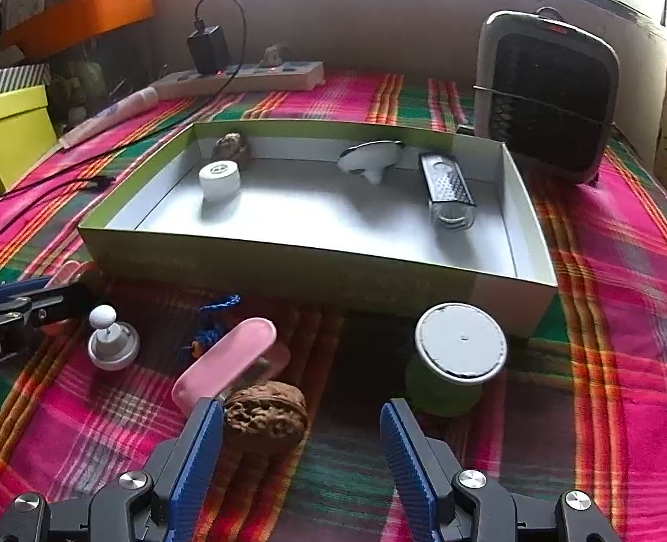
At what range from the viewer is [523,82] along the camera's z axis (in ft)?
0.77

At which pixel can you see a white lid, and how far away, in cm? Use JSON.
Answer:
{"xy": [459, 348], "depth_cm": 12.2}

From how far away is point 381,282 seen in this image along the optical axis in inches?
6.10

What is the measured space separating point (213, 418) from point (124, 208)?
0.17 meters

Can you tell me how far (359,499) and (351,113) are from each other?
0.35m

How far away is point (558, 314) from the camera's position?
6.71 inches

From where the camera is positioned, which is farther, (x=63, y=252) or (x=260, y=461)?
(x=63, y=252)

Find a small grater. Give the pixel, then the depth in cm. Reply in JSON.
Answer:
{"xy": [447, 190], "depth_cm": 20.9}

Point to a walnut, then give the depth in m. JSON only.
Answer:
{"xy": [263, 415], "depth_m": 0.113}

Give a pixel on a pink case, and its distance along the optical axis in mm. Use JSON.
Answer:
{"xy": [227, 361], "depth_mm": 129}

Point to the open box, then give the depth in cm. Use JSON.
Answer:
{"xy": [301, 263], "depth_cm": 15.7}

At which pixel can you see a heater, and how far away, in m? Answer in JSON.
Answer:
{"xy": [545, 92], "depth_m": 0.229}

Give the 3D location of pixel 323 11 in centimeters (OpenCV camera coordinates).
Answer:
(-0.5, -42.1, 50.3)

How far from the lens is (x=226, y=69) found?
18.84 inches

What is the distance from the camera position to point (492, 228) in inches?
8.63

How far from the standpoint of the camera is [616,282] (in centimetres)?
18.7

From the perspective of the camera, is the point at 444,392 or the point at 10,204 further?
the point at 10,204

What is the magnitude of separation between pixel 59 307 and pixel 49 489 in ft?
0.29

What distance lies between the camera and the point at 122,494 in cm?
6.1

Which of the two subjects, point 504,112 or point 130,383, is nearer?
point 130,383

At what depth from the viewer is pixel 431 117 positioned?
1.196ft

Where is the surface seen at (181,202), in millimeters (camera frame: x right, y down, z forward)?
(-105, -50, 246)

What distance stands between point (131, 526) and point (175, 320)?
127 mm
